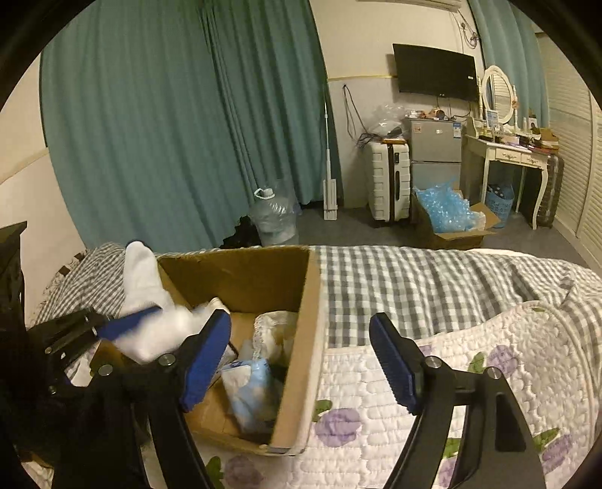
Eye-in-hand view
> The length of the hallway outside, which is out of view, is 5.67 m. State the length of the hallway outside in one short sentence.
The hallway outside is 5.67 m long.
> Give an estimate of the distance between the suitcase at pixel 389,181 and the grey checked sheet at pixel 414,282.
133 centimeters
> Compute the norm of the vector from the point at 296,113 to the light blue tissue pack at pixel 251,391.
201 centimeters
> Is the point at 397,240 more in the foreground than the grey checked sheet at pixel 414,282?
No
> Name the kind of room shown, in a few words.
a bedroom
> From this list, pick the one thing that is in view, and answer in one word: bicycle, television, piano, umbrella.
Television
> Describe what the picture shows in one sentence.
Black robotic grippers with blue pads reach over a bed where an open cardboard box holds some packages, with teal curtains, a wall-mounted screen and a white dressing table behind.
